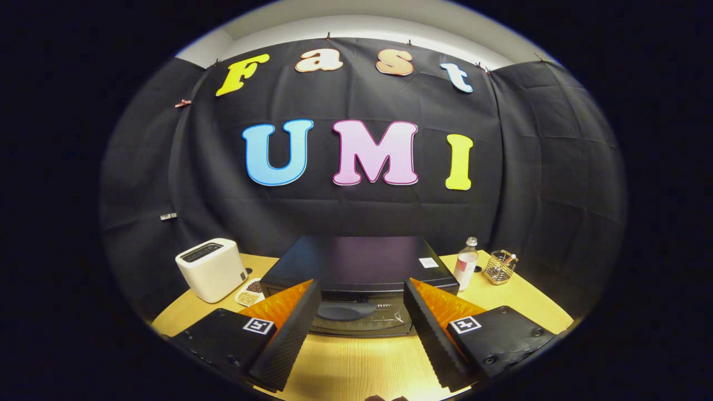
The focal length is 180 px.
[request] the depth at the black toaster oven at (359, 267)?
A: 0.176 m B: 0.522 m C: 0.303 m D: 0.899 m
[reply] C: 0.303 m
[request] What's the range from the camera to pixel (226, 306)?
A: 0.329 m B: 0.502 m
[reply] A: 0.329 m
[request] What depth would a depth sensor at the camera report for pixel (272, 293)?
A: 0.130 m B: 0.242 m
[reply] B: 0.242 m
